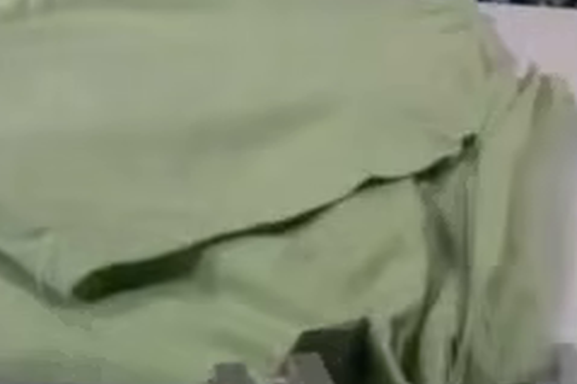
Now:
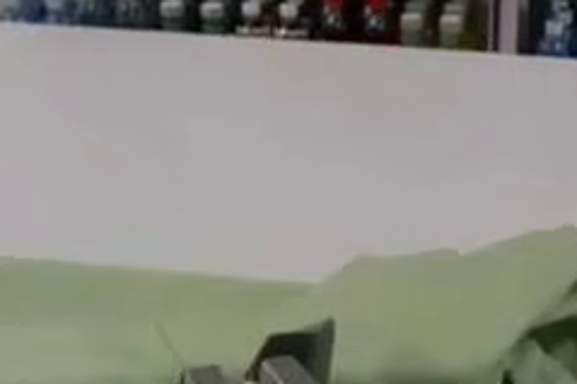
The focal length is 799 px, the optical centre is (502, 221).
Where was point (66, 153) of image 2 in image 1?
out of view
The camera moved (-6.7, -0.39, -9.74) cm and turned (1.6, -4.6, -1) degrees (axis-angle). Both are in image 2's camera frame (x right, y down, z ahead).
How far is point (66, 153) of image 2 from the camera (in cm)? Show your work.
In image 1: out of view, so can't triangulate
Depth ~ 43.1 cm
